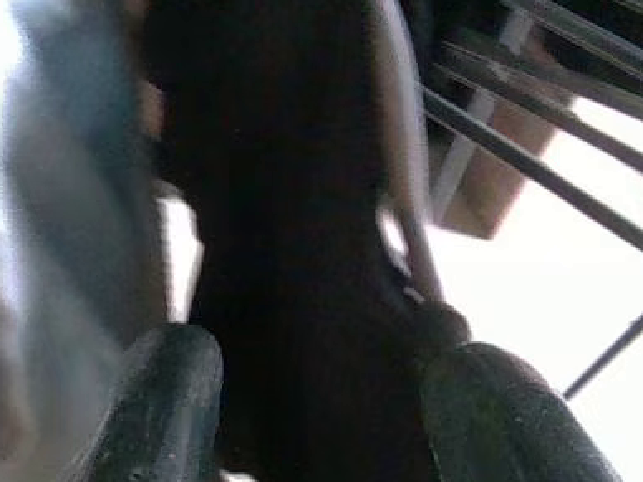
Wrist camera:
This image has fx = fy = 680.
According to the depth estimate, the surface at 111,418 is 69 millimetres from the camera.
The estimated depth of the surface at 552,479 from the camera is 65 millimetres.
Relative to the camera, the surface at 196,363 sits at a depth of 79 millimetres.
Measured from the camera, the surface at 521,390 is 79 millimetres away.
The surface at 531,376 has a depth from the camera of 84 millimetres.
